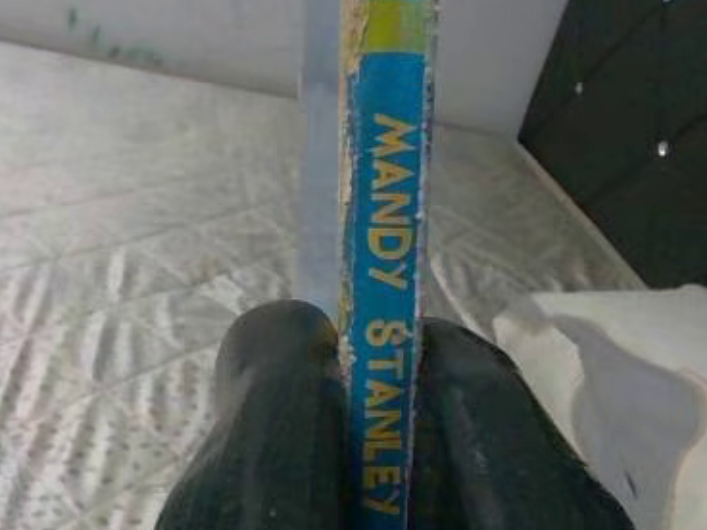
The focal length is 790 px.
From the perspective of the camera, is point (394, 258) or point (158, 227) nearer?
point (394, 258)

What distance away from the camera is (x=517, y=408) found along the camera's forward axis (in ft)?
0.24

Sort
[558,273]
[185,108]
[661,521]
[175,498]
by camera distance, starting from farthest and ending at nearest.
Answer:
[185,108] > [558,273] > [661,521] > [175,498]

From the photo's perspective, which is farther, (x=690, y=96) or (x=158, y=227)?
(x=690, y=96)

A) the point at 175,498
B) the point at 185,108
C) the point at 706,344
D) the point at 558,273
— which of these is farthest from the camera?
the point at 185,108

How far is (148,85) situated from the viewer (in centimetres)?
129.7

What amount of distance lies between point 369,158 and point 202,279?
2.565 ft

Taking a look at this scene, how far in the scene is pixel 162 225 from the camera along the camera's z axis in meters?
0.91

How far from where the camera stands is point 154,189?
99.1cm

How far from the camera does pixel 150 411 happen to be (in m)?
0.65

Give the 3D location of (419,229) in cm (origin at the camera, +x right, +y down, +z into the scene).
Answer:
(0.6, -0.3, 7.7)

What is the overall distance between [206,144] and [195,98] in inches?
7.33

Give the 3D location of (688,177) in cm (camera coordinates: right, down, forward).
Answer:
(45.1, -11.7, 108.2)

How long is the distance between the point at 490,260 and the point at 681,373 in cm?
43.3

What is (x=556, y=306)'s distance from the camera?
2.665 ft

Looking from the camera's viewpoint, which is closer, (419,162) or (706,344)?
(419,162)

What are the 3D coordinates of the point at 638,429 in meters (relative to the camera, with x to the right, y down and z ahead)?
(0.232, 0.134, 0.645)

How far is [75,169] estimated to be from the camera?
0.97 meters

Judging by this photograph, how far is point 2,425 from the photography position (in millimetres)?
586

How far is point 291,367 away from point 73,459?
1.818 feet

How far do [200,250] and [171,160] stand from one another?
0.24m

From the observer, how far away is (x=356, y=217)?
3.02 inches

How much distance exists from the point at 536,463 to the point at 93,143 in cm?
106.9
